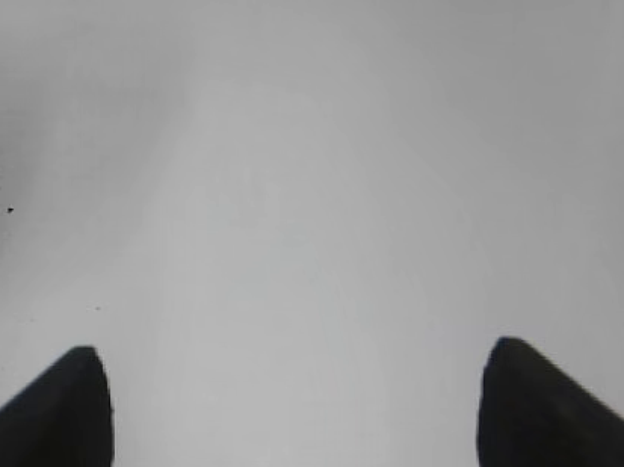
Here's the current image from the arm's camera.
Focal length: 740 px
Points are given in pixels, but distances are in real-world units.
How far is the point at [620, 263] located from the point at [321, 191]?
0.162 meters.
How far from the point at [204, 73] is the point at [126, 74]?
0.050 meters.
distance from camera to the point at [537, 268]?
0.386 meters.
